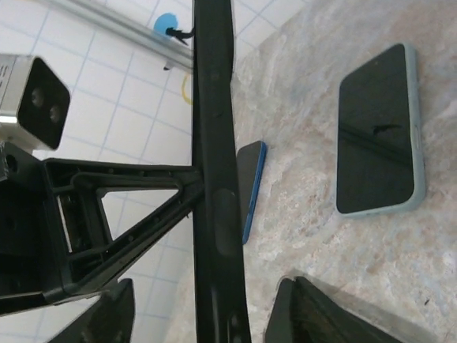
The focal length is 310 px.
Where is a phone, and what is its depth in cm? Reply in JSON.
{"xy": [380, 179], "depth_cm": 24.0}
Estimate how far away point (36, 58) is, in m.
0.163
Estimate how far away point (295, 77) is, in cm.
42.4
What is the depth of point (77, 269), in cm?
13.4
